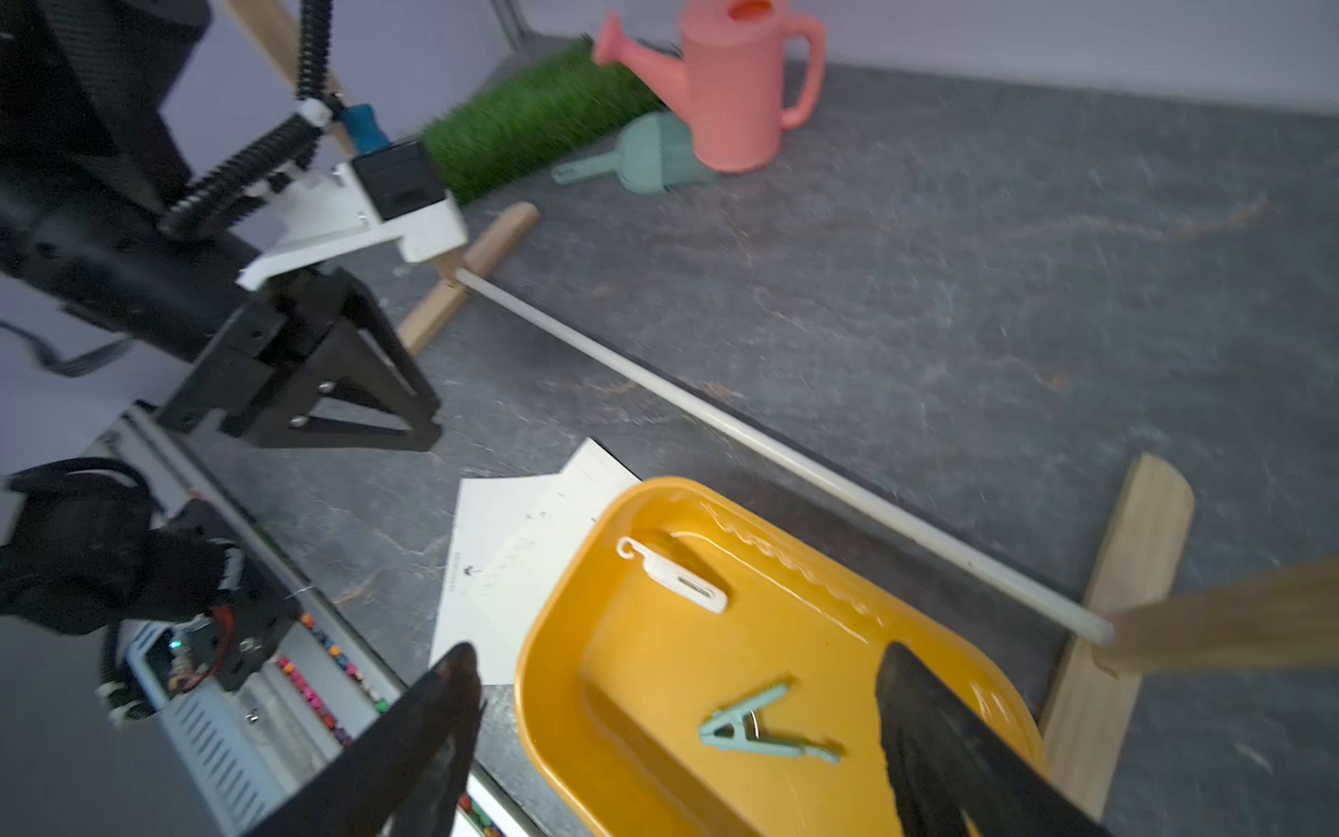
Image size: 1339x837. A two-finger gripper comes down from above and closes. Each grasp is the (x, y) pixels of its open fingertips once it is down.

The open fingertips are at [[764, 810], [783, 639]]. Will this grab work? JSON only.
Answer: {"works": true}

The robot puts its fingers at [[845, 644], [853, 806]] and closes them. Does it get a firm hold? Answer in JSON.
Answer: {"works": false, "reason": "slips"}

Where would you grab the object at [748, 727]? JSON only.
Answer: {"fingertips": [[743, 781], [780, 660]]}

